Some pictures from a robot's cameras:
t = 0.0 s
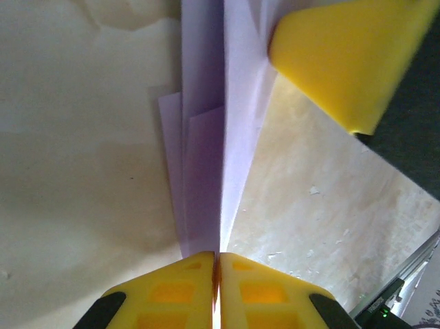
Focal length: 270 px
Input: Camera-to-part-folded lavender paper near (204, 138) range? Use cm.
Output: About 8.9 cm
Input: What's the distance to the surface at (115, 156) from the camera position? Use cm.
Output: About 7.5 cm
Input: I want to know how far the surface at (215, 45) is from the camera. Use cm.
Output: About 7.9 cm
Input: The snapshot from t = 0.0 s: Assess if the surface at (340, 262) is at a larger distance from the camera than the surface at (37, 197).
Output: Yes
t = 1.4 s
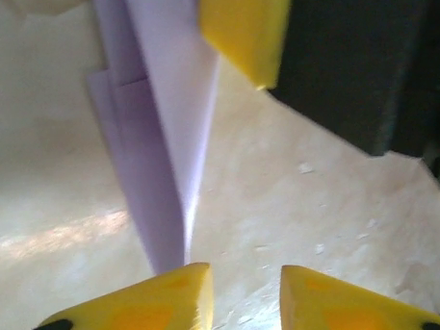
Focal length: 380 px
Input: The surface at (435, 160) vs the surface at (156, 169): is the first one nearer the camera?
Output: Yes
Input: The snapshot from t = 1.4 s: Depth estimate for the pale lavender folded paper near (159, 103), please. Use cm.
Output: About 13.0 cm
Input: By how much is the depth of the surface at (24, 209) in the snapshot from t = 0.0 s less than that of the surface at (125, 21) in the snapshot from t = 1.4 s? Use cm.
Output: 5.0 cm
